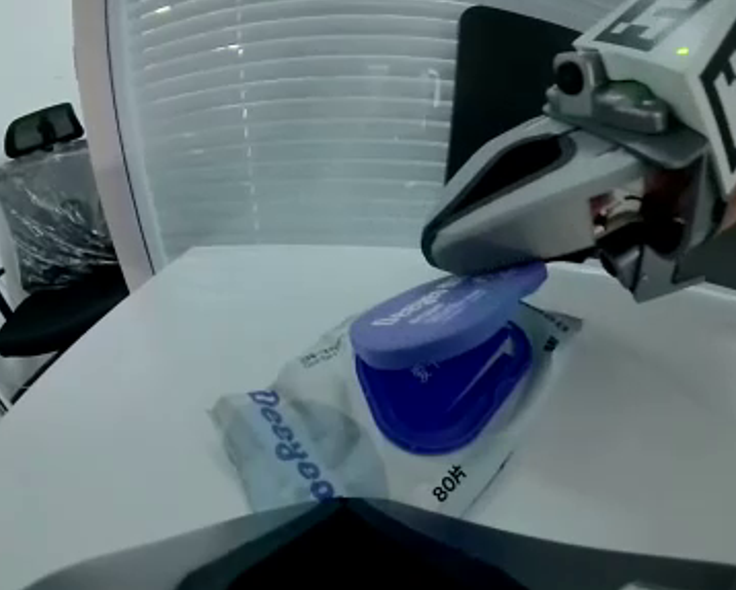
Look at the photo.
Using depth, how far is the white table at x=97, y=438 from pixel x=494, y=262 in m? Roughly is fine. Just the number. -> 0.22
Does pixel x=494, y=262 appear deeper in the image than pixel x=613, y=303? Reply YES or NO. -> NO
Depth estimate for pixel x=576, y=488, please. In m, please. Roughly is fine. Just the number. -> 0.11
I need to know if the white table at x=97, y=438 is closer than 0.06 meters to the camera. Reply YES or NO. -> NO
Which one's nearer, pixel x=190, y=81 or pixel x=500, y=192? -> pixel x=500, y=192
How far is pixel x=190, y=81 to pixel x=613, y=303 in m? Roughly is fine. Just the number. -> 0.52
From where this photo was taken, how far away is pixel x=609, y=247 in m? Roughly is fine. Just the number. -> 0.13
